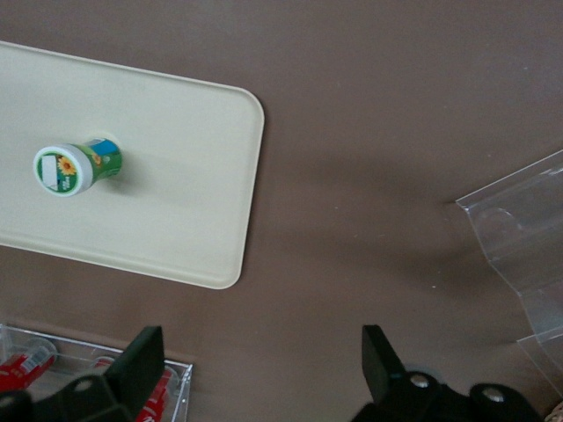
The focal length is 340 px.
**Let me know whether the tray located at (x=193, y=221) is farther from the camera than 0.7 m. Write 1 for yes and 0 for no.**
0

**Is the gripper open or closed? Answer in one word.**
Open

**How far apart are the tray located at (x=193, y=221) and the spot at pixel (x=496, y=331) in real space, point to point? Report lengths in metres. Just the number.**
0.449

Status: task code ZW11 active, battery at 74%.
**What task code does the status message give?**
The task code is ZW11.

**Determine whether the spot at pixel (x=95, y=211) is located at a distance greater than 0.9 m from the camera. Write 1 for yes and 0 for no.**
0

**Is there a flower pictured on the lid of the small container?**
Yes, there is.

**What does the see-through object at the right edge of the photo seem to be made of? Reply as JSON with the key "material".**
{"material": "clear plastic"}

